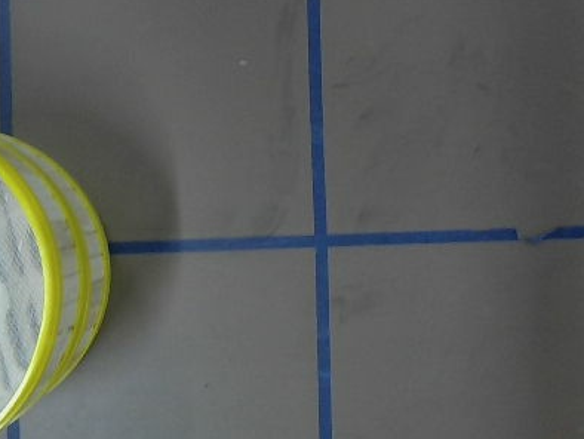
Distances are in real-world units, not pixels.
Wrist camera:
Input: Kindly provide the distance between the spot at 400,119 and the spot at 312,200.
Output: 9.2 centimeters
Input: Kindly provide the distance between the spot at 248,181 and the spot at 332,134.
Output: 7.4 centimeters
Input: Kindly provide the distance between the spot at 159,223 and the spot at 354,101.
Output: 17.6 centimeters
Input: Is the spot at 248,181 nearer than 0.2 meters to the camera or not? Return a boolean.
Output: false
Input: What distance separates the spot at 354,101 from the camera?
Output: 52.7 centimeters
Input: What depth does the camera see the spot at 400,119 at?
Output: 52.8 centimeters
